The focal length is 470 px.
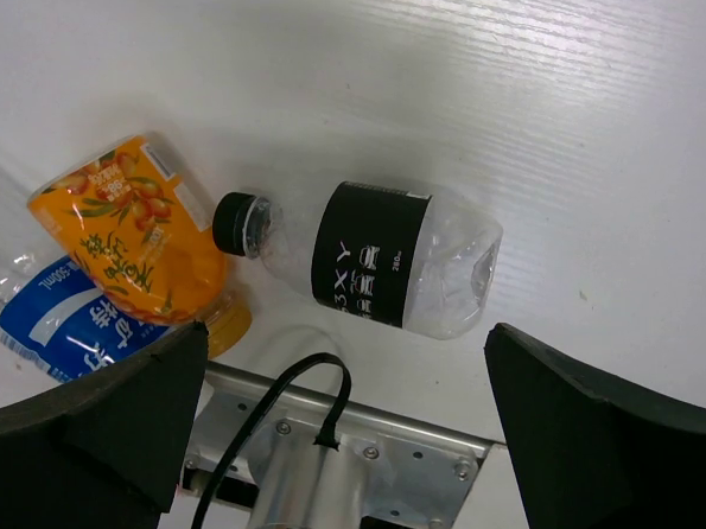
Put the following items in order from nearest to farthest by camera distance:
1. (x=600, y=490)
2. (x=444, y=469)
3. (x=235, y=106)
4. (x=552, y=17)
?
(x=600, y=490) < (x=552, y=17) < (x=235, y=106) < (x=444, y=469)

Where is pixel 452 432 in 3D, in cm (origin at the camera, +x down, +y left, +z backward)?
(10.9, -6.5, -30.3)

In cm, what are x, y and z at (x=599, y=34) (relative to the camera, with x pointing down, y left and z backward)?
(-9.9, -10.7, -20.0)

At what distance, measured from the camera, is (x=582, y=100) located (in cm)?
21.2

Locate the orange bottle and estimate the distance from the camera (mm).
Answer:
(137, 242), 219 mm

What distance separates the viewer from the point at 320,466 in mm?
279

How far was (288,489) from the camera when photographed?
0.266 meters

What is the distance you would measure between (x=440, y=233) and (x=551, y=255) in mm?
81

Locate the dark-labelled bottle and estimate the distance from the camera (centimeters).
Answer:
(375, 260), 19.6 centimeters

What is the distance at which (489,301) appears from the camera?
262 mm

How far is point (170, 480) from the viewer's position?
0.386 feet

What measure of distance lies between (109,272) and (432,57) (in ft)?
0.585

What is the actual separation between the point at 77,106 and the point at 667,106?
0.956 ft

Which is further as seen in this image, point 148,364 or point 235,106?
point 235,106

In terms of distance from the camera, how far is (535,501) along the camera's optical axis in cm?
11.0

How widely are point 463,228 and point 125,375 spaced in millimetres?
148

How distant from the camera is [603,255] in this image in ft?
0.790

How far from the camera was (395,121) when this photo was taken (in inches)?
8.97

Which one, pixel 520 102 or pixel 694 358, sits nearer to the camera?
pixel 520 102
